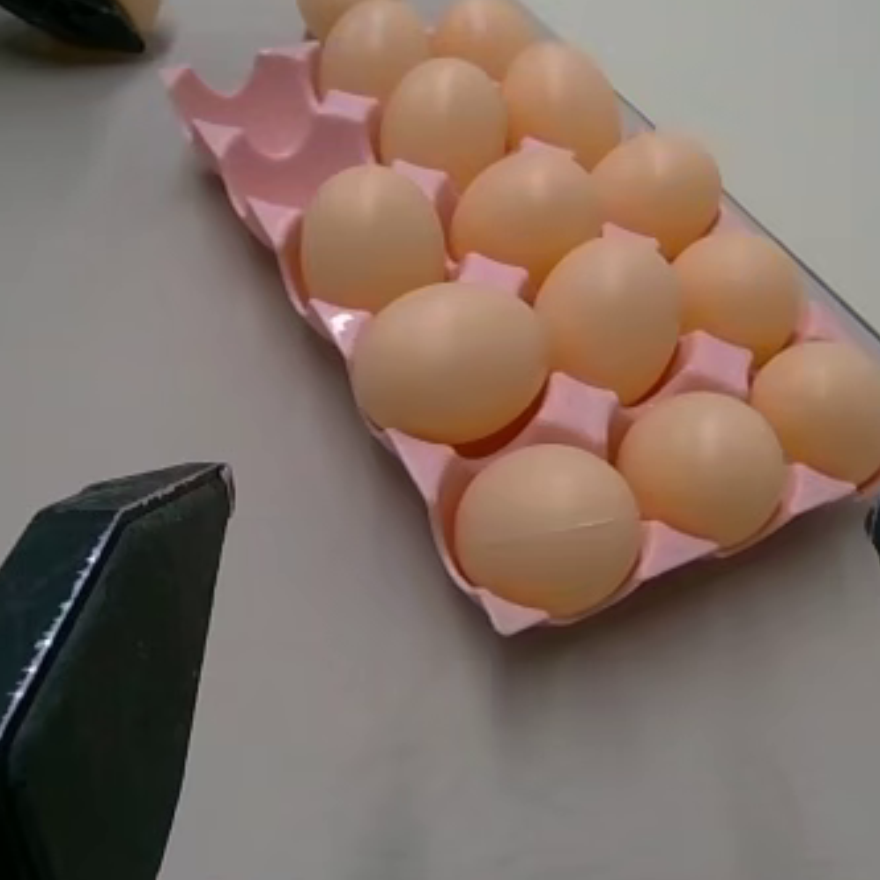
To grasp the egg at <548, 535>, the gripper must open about 0.042 m.
